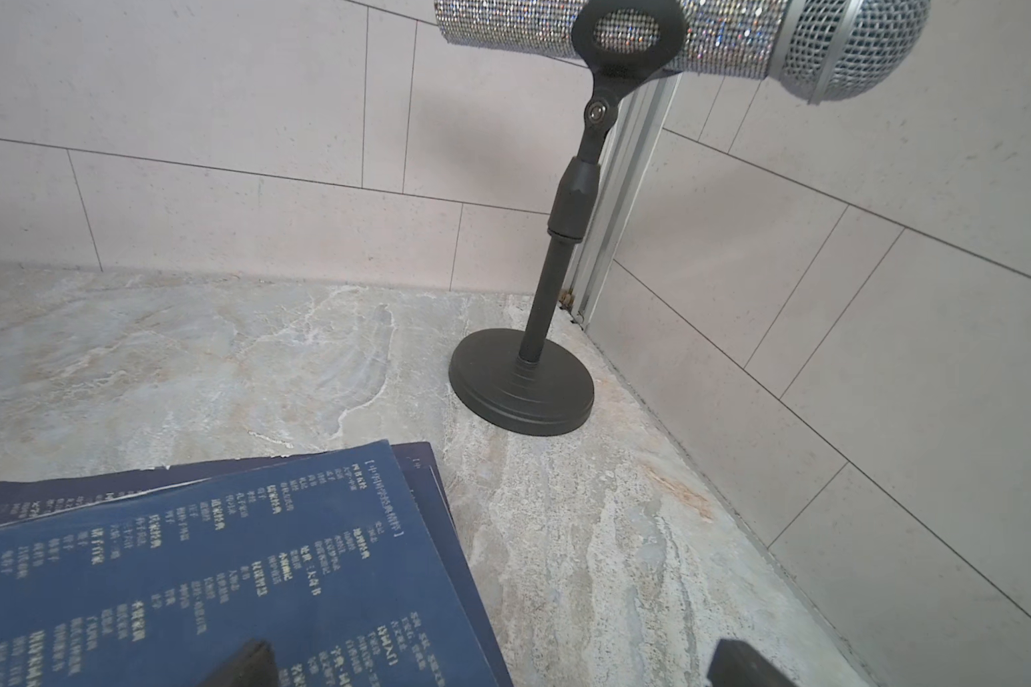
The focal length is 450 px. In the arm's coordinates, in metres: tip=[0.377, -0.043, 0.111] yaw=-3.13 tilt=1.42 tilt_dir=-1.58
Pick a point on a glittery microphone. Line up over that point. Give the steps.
Glittery microphone: pixel (731, 28)
Going straight down, the gripper lands: below the picture
Error right in the picture ~ 0.076 m
Error up in the picture ~ 0.191 m
Picture right, in the arm's axes = (cos(yaw), sin(yaw)) = (cos(-3.13), sin(-3.13)) = (-1.000, -0.012)
Picture up, in the arm's axes = (-sin(yaw), cos(yaw)) = (0.012, -1.000)
Move = error right * picture right + error up * picture up = 0.076 * (-1.000, -0.012) + 0.191 * (0.012, -1.000) = (-0.074, -0.192) m
Target = tip + move = (0.377, -0.043) + (-0.074, -0.192) = (0.303, -0.235) m
Length of the move = sqrt((-0.074)**2 + (-0.192)**2) = 0.206 m
Lined up already (within 0.02 m)? 0.206 >= 0.02, so no
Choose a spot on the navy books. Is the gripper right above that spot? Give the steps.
Navy books: pixel (181, 588)
Going straight down, the gripper lands: below the picture
Error right in the picture ~ -0.100 m
Error up in the picture ~ 0.041 m
Picture right, in the arm's axes = (cos(yaw), sin(yaw)) = (cos(-3.13), sin(-3.13)) = (-1.000, -0.012)
Picture up, in the arm's axes = (-sin(yaw), cos(yaw)) = (0.012, -1.000)
Move = error right * picture right + error up * picture up = -0.100 * (-1.000, -0.012) + 0.041 * (0.012, -1.000) = (0.100, -0.040) m
Target = tip + move = (0.377, -0.043) + (0.100, -0.040) = (0.477, -0.083) m
Length of the move = sqrt(0.100**2 + (-0.040)**2) = 0.108 m
Lined up (within 0.02 m)? 0.108 >= 0.02, so no
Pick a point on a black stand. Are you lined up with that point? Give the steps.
Black stand: pixel (520, 389)
Going straight down, the gripper lands: below the picture
Error right in the picture ~ 0.033 m
Error up in the picture ~ 0.226 m
Picture right, in the arm's axes = (cos(yaw), sin(yaw)) = (cos(-3.13), sin(-3.13)) = (-1.000, -0.012)
Picture up, in the arm's axes = (-sin(yaw), cos(yaw)) = (0.012, -1.000)
Move = error right * picture right + error up * picture up = 0.033 * (-1.000, -0.012) + 0.226 * (0.012, -1.000) = (-0.030, -0.226) m
Target = tip + move = (0.377, -0.043) + (-0.030, -0.226) = (0.347, -0.269) m
Length of the move = sqrt((-0.030)**2 + (-0.226)**2) = 0.228 m
Lined up (within 0.02 m)? 0.228 >= 0.02, so no
